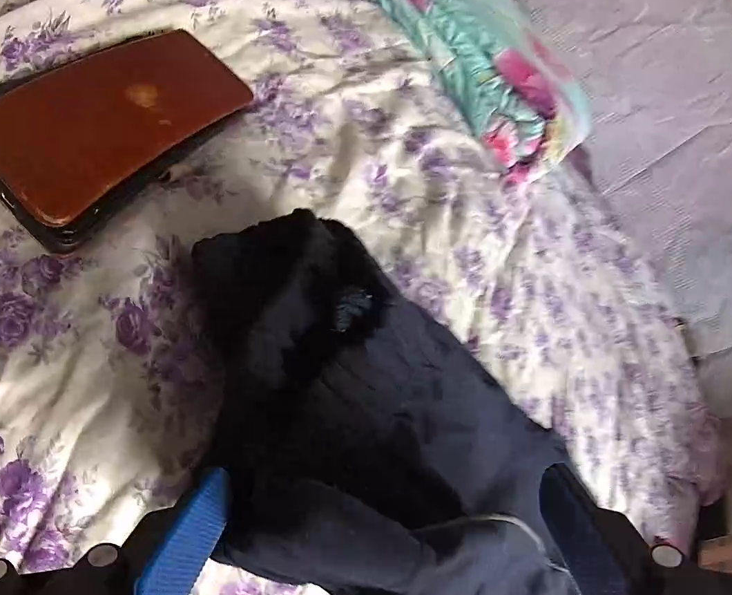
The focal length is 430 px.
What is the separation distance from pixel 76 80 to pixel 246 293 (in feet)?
0.430

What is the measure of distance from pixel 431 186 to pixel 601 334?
1.591 feet

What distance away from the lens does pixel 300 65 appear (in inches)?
11.37

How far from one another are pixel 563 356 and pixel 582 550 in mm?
438

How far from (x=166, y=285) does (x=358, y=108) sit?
0.761 ft

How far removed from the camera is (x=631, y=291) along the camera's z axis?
2.426 ft

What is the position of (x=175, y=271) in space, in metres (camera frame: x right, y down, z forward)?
(-0.078, -0.012, 0.162)

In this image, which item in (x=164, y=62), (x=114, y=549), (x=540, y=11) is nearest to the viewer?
(x=114, y=549)

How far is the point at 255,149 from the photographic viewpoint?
0.746 feet

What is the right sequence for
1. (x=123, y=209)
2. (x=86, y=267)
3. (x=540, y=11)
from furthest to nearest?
(x=540, y=11) → (x=123, y=209) → (x=86, y=267)

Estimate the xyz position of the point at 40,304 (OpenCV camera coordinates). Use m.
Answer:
(-0.115, -0.002, 0.118)

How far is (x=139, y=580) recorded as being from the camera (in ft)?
0.188

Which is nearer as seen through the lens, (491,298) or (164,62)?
(164,62)

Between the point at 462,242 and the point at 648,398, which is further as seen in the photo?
the point at 648,398

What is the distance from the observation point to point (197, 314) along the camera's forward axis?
0.164m

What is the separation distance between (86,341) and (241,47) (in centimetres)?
22.7

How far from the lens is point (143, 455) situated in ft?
0.416

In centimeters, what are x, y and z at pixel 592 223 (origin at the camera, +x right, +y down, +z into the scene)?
(44.7, -16.0, 75.2)

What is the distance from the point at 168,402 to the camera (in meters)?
0.141

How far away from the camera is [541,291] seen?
48.6 cm

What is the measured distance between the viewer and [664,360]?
0.752 meters

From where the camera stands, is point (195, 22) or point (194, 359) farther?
point (195, 22)

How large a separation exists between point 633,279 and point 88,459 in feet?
2.968
